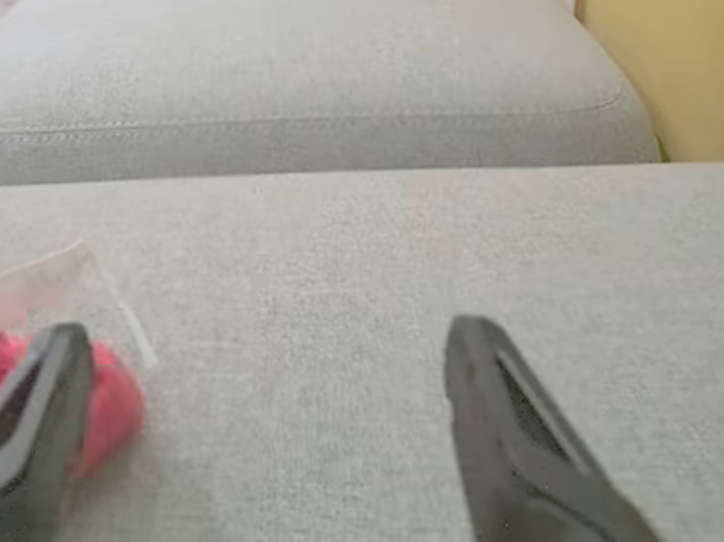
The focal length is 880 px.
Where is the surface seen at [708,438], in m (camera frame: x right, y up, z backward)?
(0.091, -0.045, -0.244)

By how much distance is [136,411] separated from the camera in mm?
236

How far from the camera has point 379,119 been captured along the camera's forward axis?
1.943 ft

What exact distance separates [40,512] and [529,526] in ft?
0.154

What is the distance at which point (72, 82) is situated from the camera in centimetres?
60.8

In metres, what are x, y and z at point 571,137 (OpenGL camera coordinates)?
(0.139, 0.090, -0.608)

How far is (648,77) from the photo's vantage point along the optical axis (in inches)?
28.01

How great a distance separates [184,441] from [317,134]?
15.10 inches

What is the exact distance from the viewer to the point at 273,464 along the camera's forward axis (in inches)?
8.87

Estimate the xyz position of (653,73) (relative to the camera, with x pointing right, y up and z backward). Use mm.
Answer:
(220, 151, -697)

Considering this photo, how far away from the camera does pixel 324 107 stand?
59.3 cm

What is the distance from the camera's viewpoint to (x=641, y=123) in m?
0.633

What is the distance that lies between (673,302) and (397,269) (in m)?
0.092

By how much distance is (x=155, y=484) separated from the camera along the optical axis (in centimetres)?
21.8

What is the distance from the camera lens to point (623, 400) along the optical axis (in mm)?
255

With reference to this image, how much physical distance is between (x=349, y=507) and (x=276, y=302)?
96 millimetres
